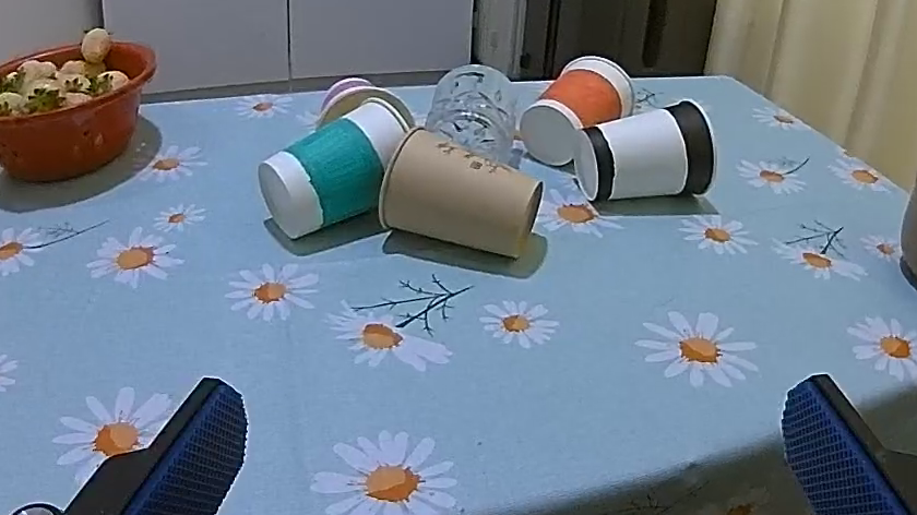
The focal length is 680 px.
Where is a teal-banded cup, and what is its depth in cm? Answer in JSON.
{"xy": [324, 179], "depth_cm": 40.8}
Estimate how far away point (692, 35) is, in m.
1.479
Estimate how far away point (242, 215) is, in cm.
44.5
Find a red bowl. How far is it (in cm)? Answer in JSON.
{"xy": [63, 144], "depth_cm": 43.3}
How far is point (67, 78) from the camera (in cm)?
46.5
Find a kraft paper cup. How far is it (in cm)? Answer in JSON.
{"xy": [451, 193], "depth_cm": 40.3}
